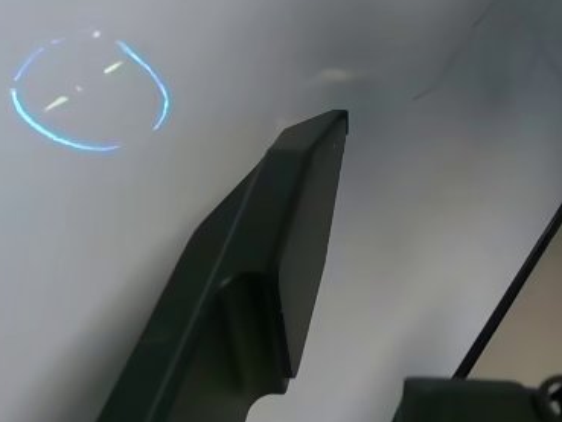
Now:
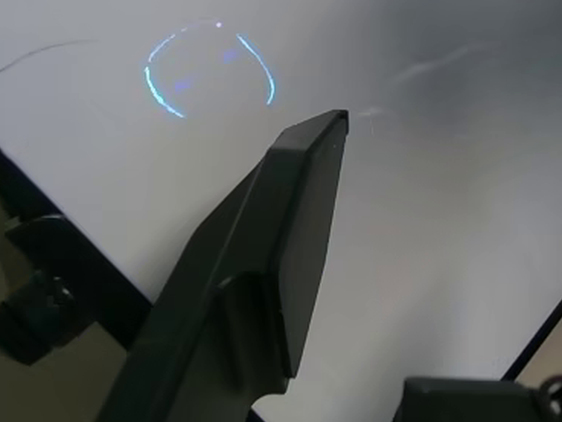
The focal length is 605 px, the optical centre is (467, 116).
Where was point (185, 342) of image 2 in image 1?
on the gripper
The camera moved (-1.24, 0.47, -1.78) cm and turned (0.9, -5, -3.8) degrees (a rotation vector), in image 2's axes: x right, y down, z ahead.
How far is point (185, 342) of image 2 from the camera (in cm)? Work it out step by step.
Match in image 1: it moves with the camera, so can't triangulate
Depth by eye ≈ 6.7 cm
